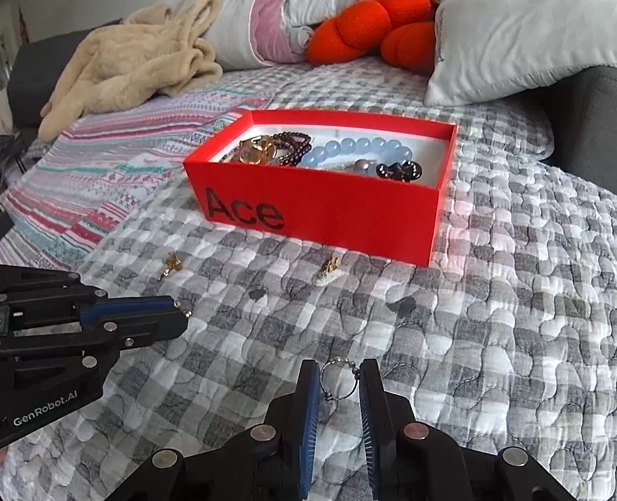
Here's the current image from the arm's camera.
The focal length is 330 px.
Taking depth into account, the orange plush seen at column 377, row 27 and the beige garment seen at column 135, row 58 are 78.7 centimeters apart.
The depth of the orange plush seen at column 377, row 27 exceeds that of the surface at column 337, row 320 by 41.0 centimeters.
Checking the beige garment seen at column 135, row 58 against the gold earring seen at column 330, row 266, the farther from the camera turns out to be the beige garment.
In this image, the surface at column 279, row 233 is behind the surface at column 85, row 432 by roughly 9.7 centimeters.
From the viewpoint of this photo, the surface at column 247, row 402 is 14.4 centimeters away.
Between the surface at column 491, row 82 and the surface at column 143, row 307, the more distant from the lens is the surface at column 491, row 82.
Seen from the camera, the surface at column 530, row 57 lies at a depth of 26.9 centimeters.
